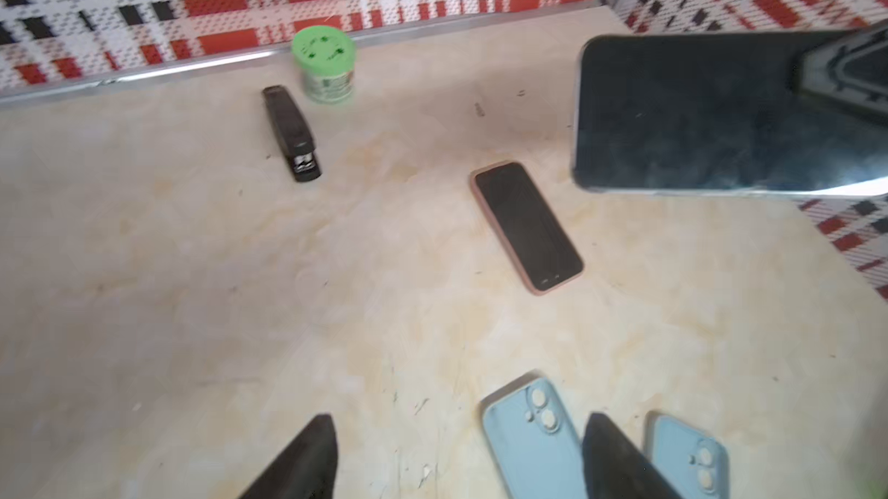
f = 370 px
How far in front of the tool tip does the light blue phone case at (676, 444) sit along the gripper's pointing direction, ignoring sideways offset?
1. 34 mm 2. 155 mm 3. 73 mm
2. 155 mm
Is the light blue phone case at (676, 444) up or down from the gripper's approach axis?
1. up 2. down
2. down
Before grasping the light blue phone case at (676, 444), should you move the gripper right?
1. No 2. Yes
2. Yes
